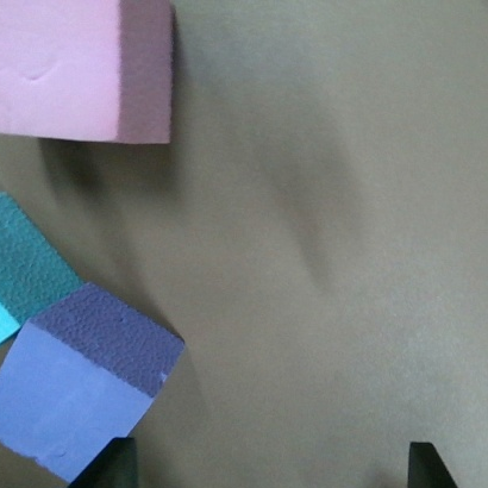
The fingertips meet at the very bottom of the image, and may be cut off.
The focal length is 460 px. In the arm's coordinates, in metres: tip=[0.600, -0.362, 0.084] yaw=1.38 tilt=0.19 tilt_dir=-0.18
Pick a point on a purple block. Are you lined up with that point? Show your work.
Purple block: pixel (67, 392)
Spot straight below the gripper: (282, 360)
Offset right in the image ≈ -0.087 m
Offset up in the image ≈ 0.014 m (measured parallel to the ground, though from here the point appears below the landing spot)
Image right, in the arm's axes = (cos(yaw), sin(yaw)) = (cos(1.38), sin(1.38)) = (0.190, 0.982)
Image up, in the arm's axes = (-sin(yaw), cos(yaw)) = (-0.982, 0.190)
Move = offset right × image right + offset up × image up = -0.087 × (0.190, 0.982) + 0.014 × (-0.982, 0.190) = (-0.030, -0.083) m
Target = tip + move = (0.600, -0.362) + (-0.030, -0.083) = (0.570, -0.445) m
Length of the move = √((-0.030)² + (-0.083)²) = 0.088 m
Lined up (within 0.02 m)? 0.088 ≥ 0.02, so no
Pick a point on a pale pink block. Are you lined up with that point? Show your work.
Pale pink block: pixel (77, 70)
Spot straight below the gripper: (282, 360)
Offset right in the image ≈ -0.063 m
Offset up in the image ≈ 0.136 m
Image right, in the arm's axes = (cos(yaw), sin(yaw)) = (cos(1.38), sin(1.38)) = (0.190, 0.982)
Image up, in the arm's axes = (-sin(yaw), cos(yaw)) = (-0.982, 0.190)
Move = offset right × image right + offset up × image up = -0.063 × (0.190, 0.982) + 0.136 × (-0.982, 0.190) = (-0.146, -0.036) m
Target = tip + move = (0.600, -0.362) + (-0.146, -0.036) = (0.454, -0.398) m
Length of the move = √((-0.146)² + (-0.036)²) = 0.150 m
Lined up (within 0.02 m)? 0.150 ≥ 0.02, so no
